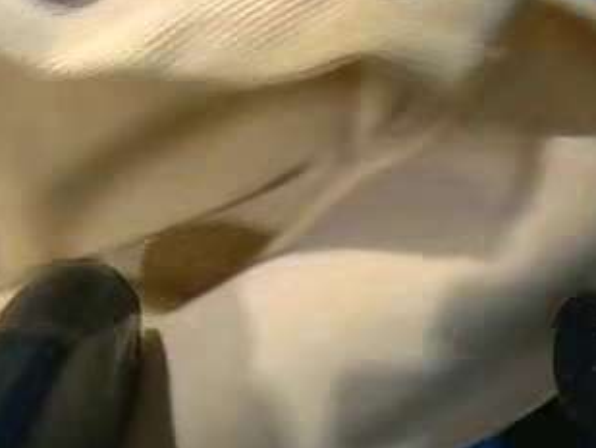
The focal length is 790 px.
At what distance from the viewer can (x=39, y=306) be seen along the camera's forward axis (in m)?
0.080

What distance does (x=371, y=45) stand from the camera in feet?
0.270

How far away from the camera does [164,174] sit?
0.102 meters

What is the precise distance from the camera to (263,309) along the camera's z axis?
0.099 meters

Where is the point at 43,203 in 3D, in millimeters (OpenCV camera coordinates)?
(-33, -3, 103)

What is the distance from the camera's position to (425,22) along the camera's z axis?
0.268ft

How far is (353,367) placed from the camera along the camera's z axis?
0.311 ft

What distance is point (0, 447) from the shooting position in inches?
2.49

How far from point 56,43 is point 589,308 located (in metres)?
0.067

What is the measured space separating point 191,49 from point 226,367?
39 mm

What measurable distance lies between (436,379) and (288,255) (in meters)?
0.025

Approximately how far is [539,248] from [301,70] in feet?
0.121

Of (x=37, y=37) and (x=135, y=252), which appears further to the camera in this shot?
(x=135, y=252)

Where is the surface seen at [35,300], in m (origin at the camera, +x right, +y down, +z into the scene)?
(-0.027, 0.008, 0.081)

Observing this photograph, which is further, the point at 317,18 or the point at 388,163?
the point at 388,163

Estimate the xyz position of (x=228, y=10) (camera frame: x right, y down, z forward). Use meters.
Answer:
(-0.007, -0.021, 0.080)

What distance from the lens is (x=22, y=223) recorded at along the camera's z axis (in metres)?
0.105

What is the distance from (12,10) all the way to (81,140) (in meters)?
0.018

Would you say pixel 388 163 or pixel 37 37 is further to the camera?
pixel 388 163

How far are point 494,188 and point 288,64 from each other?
0.106 ft

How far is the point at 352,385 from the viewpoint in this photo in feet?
0.311
